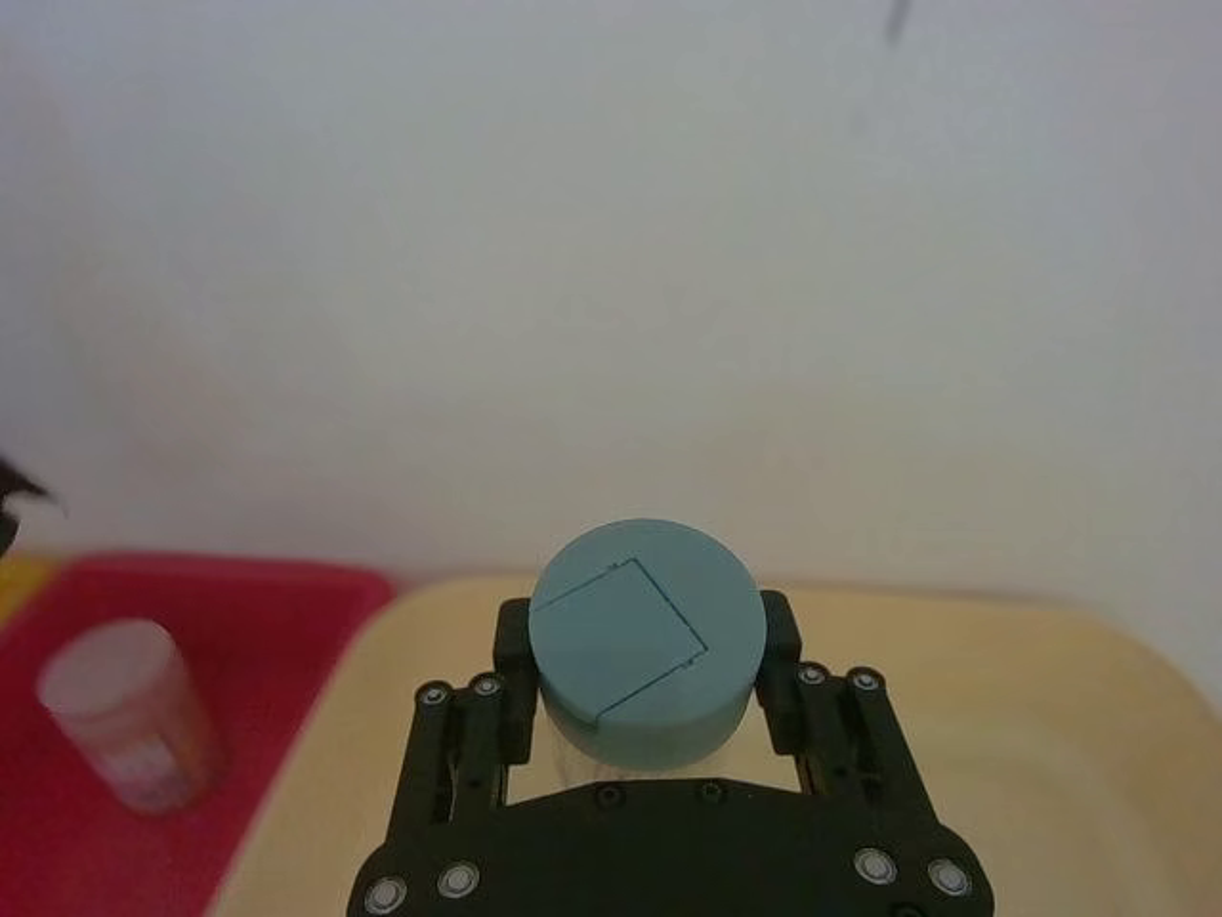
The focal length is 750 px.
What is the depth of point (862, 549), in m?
0.35
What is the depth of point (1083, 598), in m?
0.34
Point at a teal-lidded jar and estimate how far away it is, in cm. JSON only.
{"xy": [640, 640], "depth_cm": 15.7}
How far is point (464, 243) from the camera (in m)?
0.29
